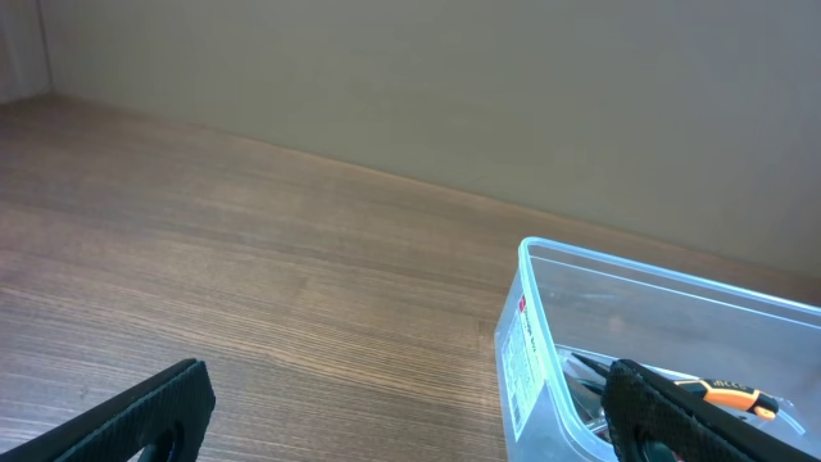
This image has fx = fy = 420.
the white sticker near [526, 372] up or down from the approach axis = down
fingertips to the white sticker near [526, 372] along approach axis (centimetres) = 12
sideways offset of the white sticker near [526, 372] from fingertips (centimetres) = 7 to the right
